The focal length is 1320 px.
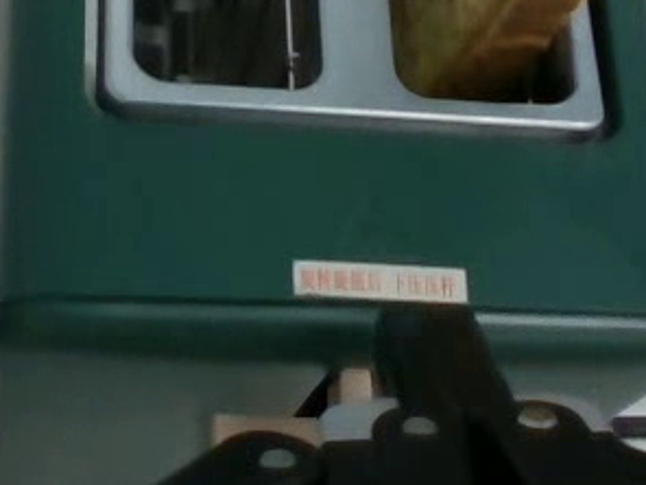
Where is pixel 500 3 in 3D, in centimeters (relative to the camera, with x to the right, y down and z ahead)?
(3.4, -4.7, 26.0)

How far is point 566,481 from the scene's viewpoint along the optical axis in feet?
0.444

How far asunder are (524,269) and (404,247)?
2.2 cm

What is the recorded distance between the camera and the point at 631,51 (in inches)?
10.44

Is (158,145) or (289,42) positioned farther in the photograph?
(289,42)

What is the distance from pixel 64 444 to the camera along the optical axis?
28.9cm

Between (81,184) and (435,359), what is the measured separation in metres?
0.081

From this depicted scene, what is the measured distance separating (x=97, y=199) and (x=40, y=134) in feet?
0.052

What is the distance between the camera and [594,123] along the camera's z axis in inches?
10.03

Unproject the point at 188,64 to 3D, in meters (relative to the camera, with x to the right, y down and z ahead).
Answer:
(-0.037, -0.049, 0.362)

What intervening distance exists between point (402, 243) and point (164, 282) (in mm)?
43

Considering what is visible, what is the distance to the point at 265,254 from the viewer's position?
0.749 feet

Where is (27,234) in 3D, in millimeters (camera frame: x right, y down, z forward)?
(-50, -1, 221)

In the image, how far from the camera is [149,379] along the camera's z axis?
0.238m

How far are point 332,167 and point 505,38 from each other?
5.1 cm

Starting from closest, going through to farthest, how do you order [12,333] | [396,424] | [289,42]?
1. [396,424]
2. [12,333]
3. [289,42]

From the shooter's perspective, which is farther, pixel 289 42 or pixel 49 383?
pixel 289 42

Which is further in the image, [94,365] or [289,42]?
[289,42]

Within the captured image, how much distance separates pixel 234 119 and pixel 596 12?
0.080 metres

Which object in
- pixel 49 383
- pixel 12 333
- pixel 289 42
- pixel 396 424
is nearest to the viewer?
pixel 396 424

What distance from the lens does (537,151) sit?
24.9cm

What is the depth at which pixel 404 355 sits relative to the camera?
17.6 centimetres

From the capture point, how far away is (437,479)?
0.134m
